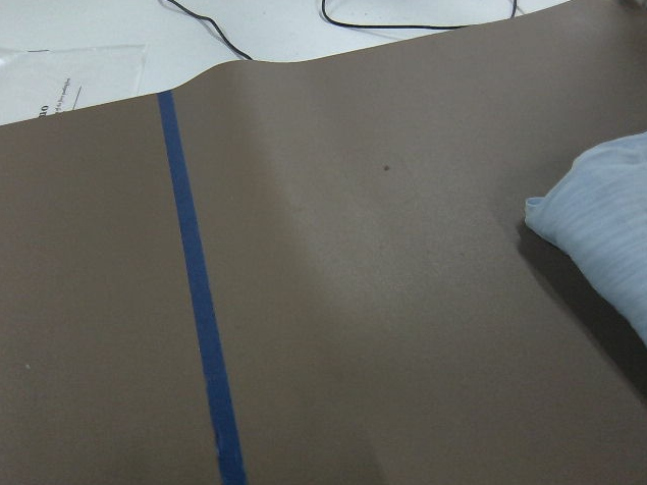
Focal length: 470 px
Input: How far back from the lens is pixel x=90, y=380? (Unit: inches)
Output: Around 8.6 in
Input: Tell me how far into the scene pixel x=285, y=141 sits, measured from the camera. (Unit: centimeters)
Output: Around 30.0 cm
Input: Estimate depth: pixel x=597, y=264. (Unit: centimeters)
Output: Around 23.4 cm
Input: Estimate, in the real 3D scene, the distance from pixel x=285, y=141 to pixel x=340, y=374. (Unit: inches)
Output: Around 6.1 in
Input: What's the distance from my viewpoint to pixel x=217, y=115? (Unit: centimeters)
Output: Around 31.3 cm
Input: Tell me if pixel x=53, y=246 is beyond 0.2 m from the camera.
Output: Yep
